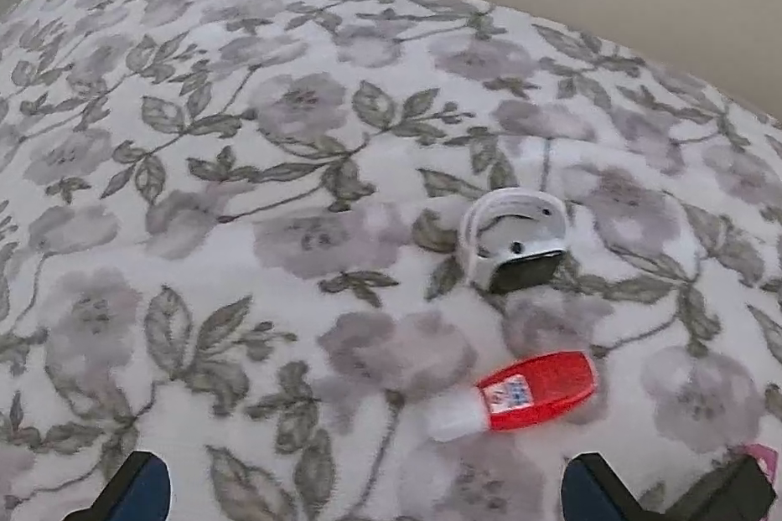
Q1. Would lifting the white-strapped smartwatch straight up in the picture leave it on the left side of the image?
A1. no

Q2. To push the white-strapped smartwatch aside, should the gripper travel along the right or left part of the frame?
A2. right

